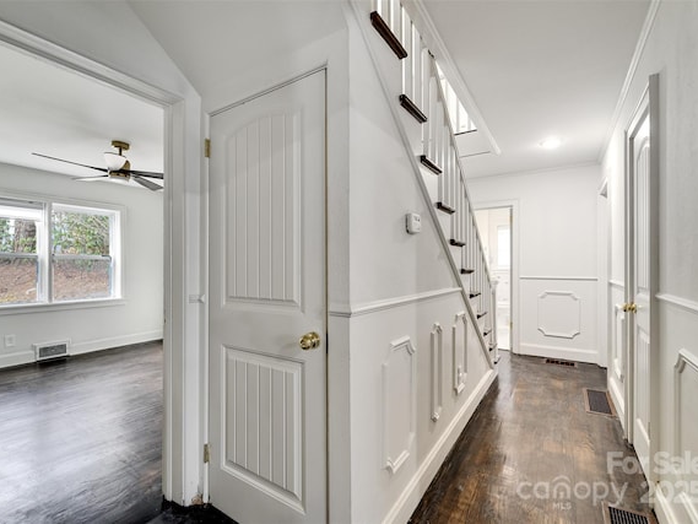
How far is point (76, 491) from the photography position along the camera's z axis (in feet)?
5.78

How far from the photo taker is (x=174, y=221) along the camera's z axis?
162 centimetres

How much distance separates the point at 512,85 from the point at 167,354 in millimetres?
2701

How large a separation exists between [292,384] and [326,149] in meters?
0.91

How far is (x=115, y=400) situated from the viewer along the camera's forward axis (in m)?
2.96

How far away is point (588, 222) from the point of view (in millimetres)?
4057

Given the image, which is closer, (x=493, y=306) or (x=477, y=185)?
(x=493, y=306)

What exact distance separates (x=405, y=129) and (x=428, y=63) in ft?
2.40

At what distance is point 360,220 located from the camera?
126 centimetres

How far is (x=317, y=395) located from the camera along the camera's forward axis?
129cm

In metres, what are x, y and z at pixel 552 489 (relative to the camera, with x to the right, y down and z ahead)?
(1.03, 1.15, 1.80)

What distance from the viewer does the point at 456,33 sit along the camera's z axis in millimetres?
1910

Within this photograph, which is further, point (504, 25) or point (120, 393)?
point (120, 393)

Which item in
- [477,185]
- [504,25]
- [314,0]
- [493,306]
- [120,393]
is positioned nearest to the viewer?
[314,0]

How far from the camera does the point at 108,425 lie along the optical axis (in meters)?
2.50

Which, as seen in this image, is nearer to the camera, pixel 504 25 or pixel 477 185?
pixel 504 25

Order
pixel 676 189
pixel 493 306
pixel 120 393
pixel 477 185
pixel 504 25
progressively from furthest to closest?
pixel 477 185
pixel 493 306
pixel 120 393
pixel 504 25
pixel 676 189

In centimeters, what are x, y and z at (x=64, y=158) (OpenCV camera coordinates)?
(-317, -115, 379)

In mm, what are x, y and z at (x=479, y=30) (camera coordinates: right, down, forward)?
(691, -1238, 1877)

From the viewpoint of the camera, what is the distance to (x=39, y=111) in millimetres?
2616

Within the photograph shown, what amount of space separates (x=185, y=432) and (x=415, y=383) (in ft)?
3.60

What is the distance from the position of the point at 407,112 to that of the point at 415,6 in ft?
1.68

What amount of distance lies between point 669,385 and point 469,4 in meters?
1.95
